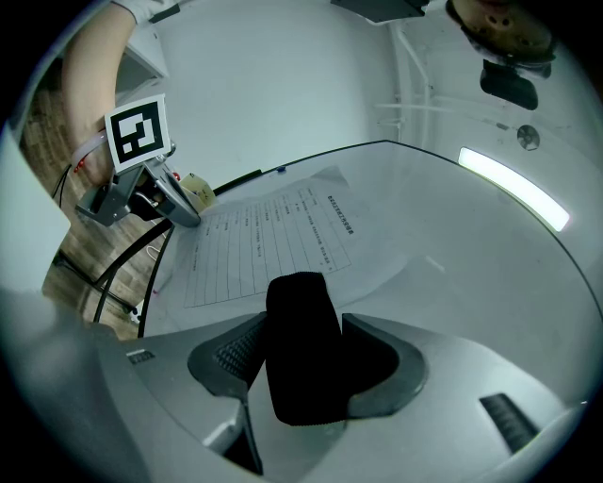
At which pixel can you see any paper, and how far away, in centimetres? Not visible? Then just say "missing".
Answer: (x=264, y=236), 21.2 centimeters
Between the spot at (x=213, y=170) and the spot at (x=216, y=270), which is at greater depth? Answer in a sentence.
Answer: Looking at the spot at (x=213, y=170) and the spot at (x=216, y=270), the one further back is the spot at (x=213, y=170).
